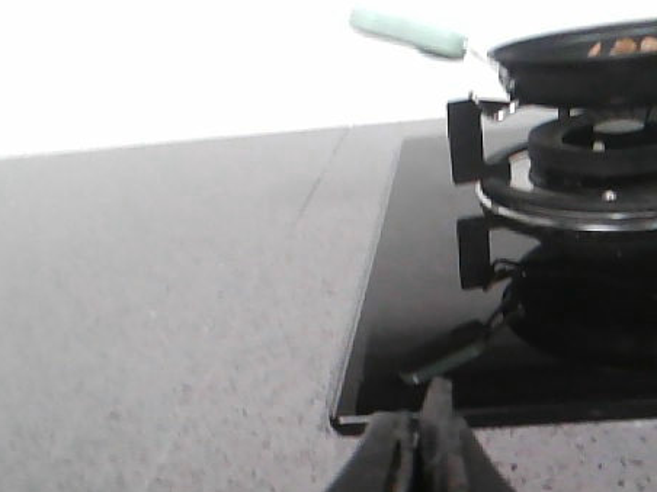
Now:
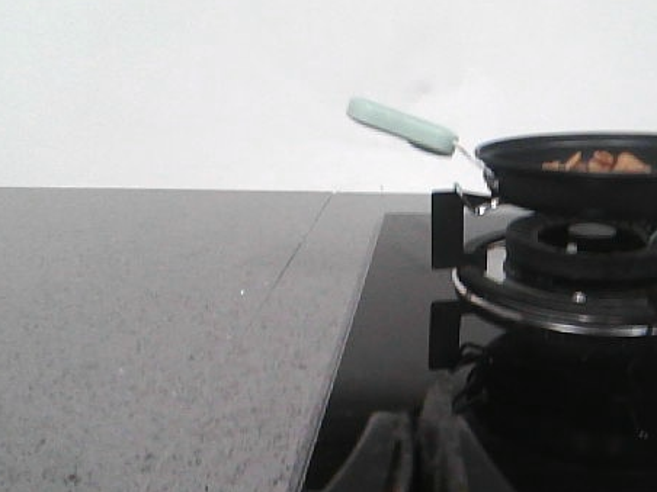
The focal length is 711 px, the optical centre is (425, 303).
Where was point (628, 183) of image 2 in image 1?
[651, 65]
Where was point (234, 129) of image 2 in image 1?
[242, 71]
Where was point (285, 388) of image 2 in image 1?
[315, 314]
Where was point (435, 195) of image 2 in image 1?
[450, 105]
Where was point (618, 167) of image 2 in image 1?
[641, 51]
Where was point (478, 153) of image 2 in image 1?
[492, 54]
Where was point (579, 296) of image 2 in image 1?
[609, 195]
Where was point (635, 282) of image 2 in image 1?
out of view
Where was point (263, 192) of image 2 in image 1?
[279, 133]
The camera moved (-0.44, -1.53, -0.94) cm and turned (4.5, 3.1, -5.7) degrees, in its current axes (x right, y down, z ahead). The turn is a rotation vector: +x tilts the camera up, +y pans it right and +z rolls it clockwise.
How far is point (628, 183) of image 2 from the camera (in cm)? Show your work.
Same point in image 1: (651, 65)
Lens distortion: small
Without the rotation = (651, 65) rotated by (-4.5, -3.1, 5.7) degrees = (624, 149)
Parallax in y = 149 - 183 = -34 px
Pixels from centre = 149 - 303 = -154 px
Depth = (focal length * move down - pixels from centre * move ahead) / parallax = (711 * (-1.53) - (-154) * (-0.94)) / (-34) = (-1087.83 - 144.76) / (-34) = -1232.59 / (-34) = 36.3 cm
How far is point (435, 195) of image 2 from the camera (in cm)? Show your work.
Same point in image 1: (450, 105)
Lens distortion: small
Without the rotation = (450, 105) rotated by (-4.5, -3.1, 5.7) degrees = (428, 166)
Parallax in y = 166 - 195 = -29 px
Pixels from centre = 166 - 303 = -137 px
Depth = (focal length * move down - pixels from centre * move ahead) / parallax = (711 * (-1.53) - (-137) * (-0.94)) / (-29) = (-1087.83 - 128.78) / (-29) = -1216.61 / (-29) = 42.0 cm
